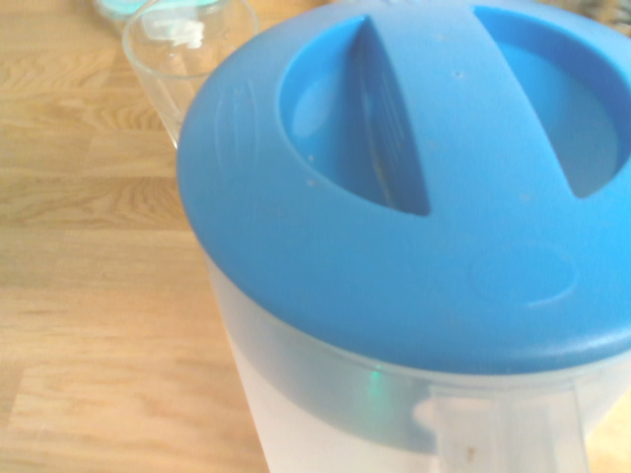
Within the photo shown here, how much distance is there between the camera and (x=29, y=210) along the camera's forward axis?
1.587ft

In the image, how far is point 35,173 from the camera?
501mm

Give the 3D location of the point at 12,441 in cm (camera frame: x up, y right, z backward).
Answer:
(-13.8, -19.9, -39.4)

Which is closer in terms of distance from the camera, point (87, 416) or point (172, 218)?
point (87, 416)

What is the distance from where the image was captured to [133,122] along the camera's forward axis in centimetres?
52.6

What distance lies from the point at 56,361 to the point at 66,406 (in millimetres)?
34

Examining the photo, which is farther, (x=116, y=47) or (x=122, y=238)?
(x=116, y=47)

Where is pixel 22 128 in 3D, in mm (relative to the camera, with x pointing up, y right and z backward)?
(89, -257, -526)

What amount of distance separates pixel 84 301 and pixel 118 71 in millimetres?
230

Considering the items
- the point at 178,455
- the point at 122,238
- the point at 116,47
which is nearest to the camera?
the point at 178,455

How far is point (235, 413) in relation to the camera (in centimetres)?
39.9

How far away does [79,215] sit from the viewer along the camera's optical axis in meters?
0.480

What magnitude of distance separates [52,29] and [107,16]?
0.057 meters

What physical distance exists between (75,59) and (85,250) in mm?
210

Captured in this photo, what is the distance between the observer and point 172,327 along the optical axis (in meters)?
0.431

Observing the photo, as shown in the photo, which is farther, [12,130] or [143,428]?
[12,130]

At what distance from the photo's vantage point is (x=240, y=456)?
38.5cm

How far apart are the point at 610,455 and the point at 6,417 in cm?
39.5

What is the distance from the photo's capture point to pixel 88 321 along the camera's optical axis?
1.427 ft

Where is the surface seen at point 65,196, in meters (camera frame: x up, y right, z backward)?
(0.028, -0.204, -0.489)

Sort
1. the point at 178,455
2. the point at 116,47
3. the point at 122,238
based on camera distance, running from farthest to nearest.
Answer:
the point at 116,47 > the point at 122,238 > the point at 178,455

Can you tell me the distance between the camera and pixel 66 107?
537 mm

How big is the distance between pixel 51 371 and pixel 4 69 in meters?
0.308
